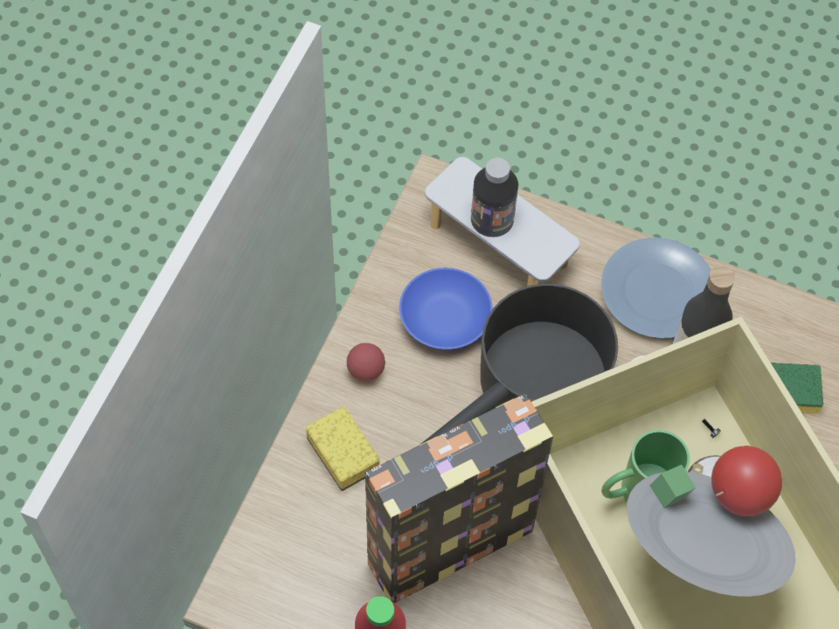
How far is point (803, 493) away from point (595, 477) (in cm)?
25.4

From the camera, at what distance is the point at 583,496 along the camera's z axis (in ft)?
6.595

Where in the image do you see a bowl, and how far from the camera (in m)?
(445, 307), 2.136 m

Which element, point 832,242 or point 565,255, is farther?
point 832,242

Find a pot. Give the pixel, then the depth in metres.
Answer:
[539, 347], 2.110 metres

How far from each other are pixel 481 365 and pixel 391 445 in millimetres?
153

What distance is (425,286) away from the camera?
213.8 cm

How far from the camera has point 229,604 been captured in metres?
1.938

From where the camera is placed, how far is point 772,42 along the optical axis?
3172mm

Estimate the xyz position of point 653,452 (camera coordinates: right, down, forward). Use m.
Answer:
(0.289, 0.170, 1.998)

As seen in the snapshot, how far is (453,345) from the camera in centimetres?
209.4

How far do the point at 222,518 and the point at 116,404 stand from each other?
70.1 centimetres

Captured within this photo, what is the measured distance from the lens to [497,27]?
3.177m

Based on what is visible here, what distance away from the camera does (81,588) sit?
6.630ft

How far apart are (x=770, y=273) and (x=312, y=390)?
1.150 metres

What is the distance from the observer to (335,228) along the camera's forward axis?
2945mm

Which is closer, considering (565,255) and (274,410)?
(565,255)

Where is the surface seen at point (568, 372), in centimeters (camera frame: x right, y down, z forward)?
(19.3, 7.5, 209.3)

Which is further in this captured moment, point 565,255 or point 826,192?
point 826,192
